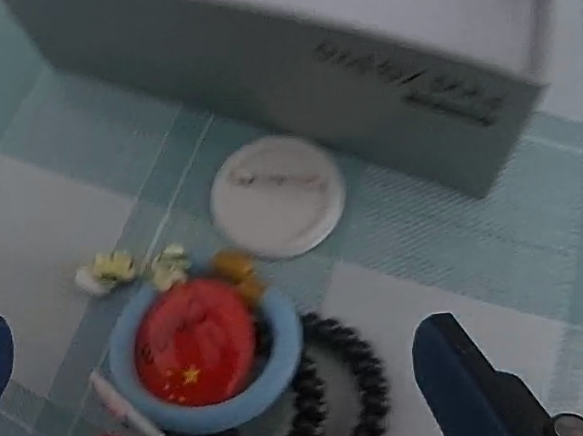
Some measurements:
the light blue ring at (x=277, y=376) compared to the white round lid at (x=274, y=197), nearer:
the light blue ring
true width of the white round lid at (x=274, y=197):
4.3 cm
